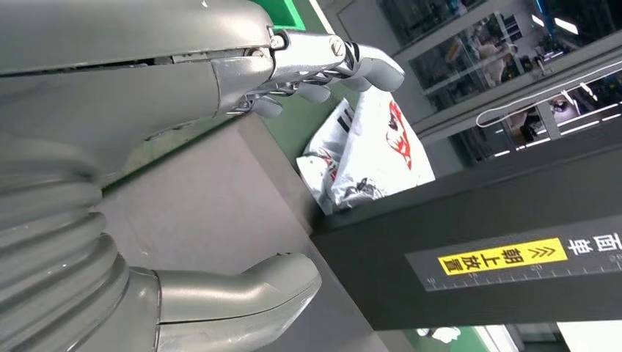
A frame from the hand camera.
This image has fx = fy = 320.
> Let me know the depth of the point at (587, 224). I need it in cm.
approx. 21.8 cm
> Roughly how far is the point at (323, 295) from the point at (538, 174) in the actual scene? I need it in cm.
approx. 22.2 cm
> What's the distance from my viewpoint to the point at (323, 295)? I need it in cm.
approx. 33.1 cm
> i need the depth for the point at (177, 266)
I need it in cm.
approx. 22.1 cm
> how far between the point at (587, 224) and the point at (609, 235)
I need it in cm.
approx. 1.5 cm
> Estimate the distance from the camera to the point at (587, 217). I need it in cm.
approx. 21.6 cm
